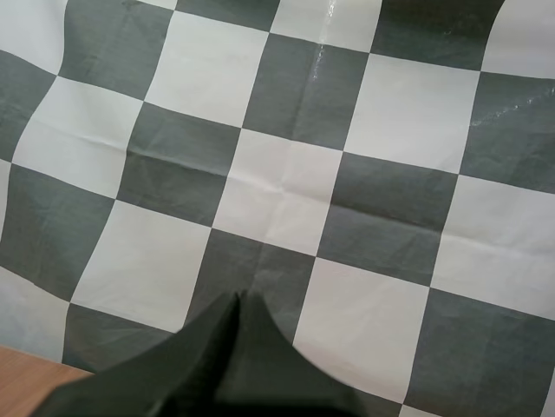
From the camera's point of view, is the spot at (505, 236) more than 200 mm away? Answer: Yes
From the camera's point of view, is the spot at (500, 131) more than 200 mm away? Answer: Yes
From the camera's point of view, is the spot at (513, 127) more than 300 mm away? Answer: Yes
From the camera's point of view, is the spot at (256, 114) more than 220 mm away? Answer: Yes
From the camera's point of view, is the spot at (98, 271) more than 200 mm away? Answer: Yes
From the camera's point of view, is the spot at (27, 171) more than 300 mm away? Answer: Yes
